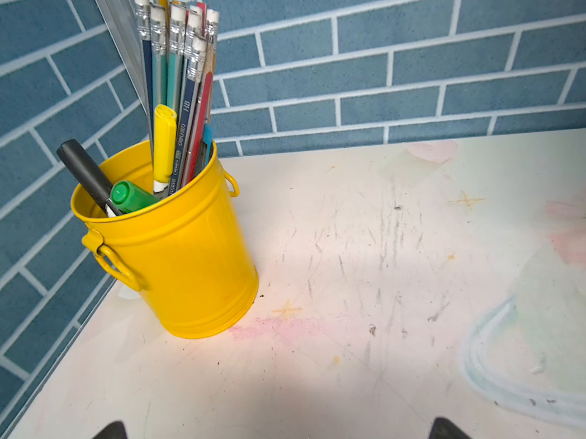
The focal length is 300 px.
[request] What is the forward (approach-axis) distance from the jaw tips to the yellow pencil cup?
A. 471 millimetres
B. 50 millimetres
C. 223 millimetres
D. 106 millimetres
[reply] D.
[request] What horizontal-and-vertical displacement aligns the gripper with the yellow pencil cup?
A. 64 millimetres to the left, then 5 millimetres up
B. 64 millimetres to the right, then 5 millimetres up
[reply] A.
